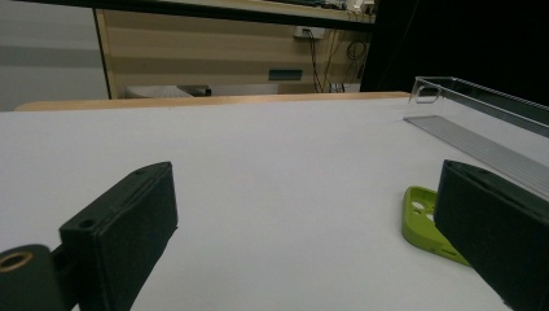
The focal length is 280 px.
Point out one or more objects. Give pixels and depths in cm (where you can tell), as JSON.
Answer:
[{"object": "clear tray", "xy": [481, 123]}, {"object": "case", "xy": [420, 215], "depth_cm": 25.6}]

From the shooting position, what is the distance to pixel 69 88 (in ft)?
4.009

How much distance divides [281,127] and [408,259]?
0.240m

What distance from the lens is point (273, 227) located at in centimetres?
22.7

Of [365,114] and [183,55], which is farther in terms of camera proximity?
[183,55]

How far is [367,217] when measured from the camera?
0.823 feet

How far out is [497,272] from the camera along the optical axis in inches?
2.70

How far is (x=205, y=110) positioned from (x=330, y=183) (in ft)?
0.749

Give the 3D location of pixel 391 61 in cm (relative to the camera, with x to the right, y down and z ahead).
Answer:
(61.2, -49.3, 146.9)

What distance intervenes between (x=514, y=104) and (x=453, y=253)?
0.323m

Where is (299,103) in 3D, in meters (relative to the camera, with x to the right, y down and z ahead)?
(0.044, -0.093, 0.498)

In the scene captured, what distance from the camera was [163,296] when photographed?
0.546 ft

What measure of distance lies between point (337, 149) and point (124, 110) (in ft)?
0.962

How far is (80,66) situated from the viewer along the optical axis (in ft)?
3.938

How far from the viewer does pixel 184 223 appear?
21.9cm

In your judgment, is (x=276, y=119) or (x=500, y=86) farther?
(x=500, y=86)

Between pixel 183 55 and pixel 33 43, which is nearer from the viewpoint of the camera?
pixel 33 43

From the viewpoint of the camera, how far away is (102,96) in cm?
129.3
